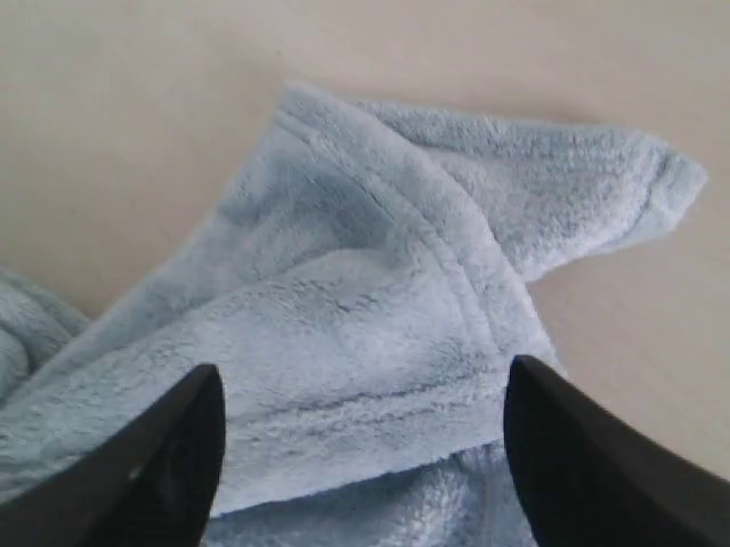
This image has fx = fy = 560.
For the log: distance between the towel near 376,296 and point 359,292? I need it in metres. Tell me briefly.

Estimated: 0.006 meters.

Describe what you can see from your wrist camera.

A soft, pale blue-grey cloth with a fuzzy texture lies crumpled and folded on a plain beige surface. Two dark gripper fingers reach in from the bottom of the view, one on each side, over the cloth.

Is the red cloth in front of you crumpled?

It's crumpled, but it's pale blue-grey, not red.

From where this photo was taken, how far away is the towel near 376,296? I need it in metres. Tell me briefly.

I'd say 0.178 meters.

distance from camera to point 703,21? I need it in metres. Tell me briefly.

I'd estimate 0.211 meters.

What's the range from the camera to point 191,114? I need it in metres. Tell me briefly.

About 0.287 meters.

